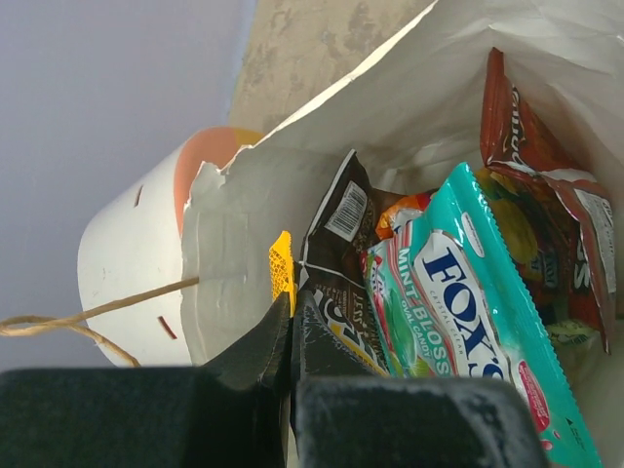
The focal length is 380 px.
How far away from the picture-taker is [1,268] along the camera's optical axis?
1.423 ft

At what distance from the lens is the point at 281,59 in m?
0.545

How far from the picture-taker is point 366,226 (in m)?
0.311

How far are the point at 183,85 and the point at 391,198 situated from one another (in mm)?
372

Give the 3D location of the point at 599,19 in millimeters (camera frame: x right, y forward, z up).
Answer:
(110, 146, 85)

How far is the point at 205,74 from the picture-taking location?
0.557m

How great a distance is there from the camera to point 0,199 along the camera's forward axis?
0.412 m

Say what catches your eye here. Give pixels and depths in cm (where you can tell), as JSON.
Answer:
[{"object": "bag", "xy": [429, 108]}, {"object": "string handle", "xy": [89, 316]}, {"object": "dark brown packet", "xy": [336, 253], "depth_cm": 29.1}, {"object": "orange-red packet", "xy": [517, 128], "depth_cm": 21.8}, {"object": "teal packet", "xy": [468, 293], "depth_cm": 19.1}]

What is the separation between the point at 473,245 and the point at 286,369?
0.129 meters

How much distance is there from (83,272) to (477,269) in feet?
1.119

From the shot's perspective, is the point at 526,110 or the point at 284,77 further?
the point at 284,77

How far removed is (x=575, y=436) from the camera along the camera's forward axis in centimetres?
14.9

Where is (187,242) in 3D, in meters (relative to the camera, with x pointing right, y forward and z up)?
(-0.073, 0.215, -0.003)

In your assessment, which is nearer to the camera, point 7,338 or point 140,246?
point 140,246

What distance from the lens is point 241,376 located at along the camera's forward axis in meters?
0.072

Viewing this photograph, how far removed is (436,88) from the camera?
22.3 cm

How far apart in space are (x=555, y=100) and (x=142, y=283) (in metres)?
0.316

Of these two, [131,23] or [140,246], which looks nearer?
[140,246]
